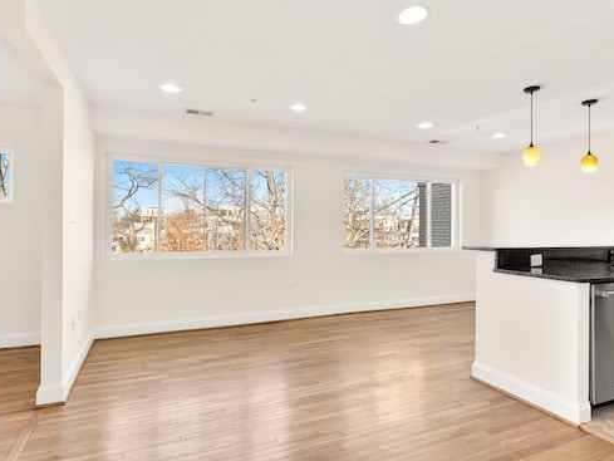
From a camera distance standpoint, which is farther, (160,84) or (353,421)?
(160,84)

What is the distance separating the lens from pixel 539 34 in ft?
8.37

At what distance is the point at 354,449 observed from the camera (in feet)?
7.49

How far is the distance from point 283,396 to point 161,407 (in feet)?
3.01

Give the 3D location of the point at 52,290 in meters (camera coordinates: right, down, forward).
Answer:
(-1.96, 0.46, 2.89)

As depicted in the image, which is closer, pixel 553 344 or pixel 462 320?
pixel 553 344

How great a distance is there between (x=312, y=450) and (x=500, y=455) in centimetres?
112

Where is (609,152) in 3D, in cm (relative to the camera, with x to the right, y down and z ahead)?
(422, -108, 518)

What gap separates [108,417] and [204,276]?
2.48 meters

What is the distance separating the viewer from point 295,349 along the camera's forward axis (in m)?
4.18

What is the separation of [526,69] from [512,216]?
397cm

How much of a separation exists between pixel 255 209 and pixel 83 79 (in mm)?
2630

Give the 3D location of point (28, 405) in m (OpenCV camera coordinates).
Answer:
(-2.11, 1.32, 2.85)

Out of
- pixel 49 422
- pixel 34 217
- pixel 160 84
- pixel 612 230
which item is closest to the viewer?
pixel 49 422

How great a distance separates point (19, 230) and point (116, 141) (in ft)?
4.77

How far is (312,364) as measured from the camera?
3715 millimetres

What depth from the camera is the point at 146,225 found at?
4859mm

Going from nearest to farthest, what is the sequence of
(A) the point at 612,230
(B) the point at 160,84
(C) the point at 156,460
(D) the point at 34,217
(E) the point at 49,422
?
(C) the point at 156,460, (E) the point at 49,422, (B) the point at 160,84, (D) the point at 34,217, (A) the point at 612,230

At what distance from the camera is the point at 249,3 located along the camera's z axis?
223 cm

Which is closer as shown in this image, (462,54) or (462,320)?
(462,54)

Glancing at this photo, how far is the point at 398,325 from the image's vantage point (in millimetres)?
5171

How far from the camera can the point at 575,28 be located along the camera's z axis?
2.46m

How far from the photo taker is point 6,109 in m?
4.10
